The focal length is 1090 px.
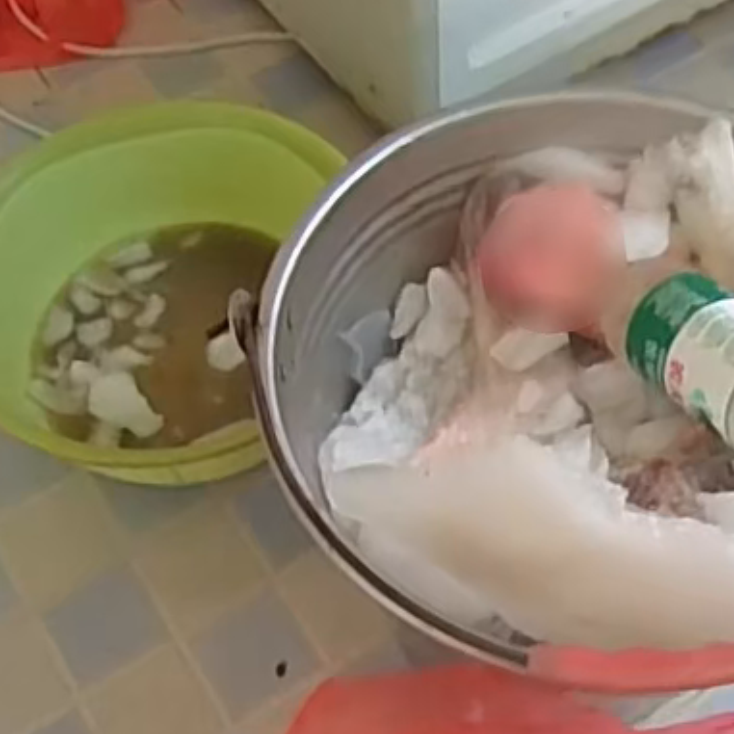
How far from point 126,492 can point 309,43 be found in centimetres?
44.1

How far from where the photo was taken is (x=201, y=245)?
0.879m

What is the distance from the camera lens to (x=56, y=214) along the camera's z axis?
845mm

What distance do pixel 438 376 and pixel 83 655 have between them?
0.997 ft

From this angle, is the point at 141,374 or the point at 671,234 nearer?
the point at 671,234

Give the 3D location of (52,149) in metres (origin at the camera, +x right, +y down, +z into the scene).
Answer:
(-0.237, -0.164, 0.840)

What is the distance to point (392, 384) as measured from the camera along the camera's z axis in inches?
25.00

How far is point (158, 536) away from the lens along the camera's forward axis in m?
0.753

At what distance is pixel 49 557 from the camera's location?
0.759 meters

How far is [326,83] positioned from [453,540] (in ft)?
2.003

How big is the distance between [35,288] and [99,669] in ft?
0.964

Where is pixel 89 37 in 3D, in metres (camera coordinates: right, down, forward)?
(-0.255, -0.302, 1.026)

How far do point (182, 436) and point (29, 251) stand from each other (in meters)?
0.185

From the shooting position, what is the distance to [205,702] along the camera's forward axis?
27.55 inches

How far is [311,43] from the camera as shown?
0.971m

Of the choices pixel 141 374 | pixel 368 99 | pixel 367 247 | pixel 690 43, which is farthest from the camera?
pixel 690 43

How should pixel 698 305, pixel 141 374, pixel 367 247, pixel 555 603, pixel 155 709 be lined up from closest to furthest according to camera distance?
pixel 555 603, pixel 698 305, pixel 367 247, pixel 155 709, pixel 141 374

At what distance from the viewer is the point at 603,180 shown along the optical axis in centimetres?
60.9

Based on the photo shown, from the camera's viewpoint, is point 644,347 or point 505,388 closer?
point 644,347

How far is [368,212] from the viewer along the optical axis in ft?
1.928

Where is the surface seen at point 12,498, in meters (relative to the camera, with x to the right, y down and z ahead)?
(-0.255, 0.095, 0.789)

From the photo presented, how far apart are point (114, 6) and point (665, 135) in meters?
0.627

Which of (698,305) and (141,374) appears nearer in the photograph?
(698,305)
